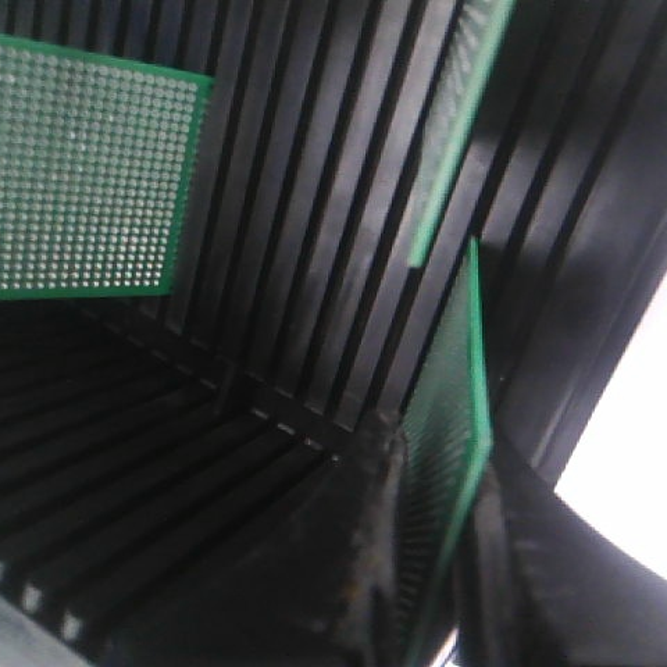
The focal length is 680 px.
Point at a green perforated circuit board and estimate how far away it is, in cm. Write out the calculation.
Position in the image: (86, 135)
Edge pixels: (94, 54), (94, 295)
Span in pixels = 295 − 54 = 241 px
True span ≈ 5.6 cm
Distance = focal length × true span / span in pixels = 680 × 5.6 / 241 = 15.8 cm
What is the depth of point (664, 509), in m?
0.167
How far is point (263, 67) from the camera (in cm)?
15.7
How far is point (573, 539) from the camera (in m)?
0.078
